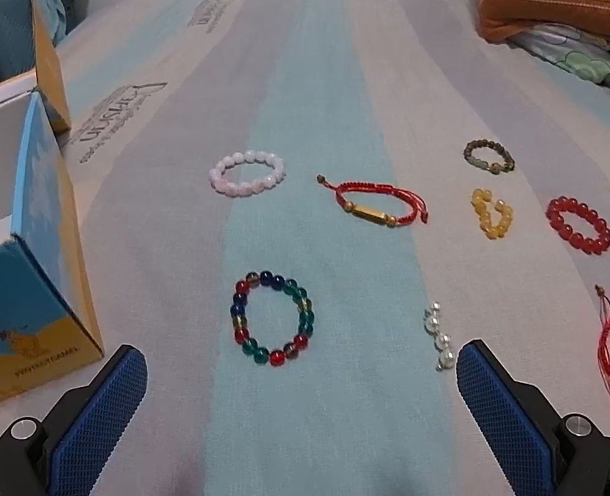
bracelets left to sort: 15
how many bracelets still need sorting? 15 bracelets
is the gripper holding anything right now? No, the jaws are open with nothing held between them.
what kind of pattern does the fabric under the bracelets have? It has wide pale stripes in light blue, beige and greyish purple.
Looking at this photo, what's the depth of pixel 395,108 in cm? 47.1 cm.
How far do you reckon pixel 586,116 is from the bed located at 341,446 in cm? 65.5 cm.
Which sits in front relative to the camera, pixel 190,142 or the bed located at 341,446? The bed located at 341,446.
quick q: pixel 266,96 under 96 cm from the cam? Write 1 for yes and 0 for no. 1
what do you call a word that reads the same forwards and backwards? It's called a palindrome, like "level".
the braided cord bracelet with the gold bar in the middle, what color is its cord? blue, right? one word Red
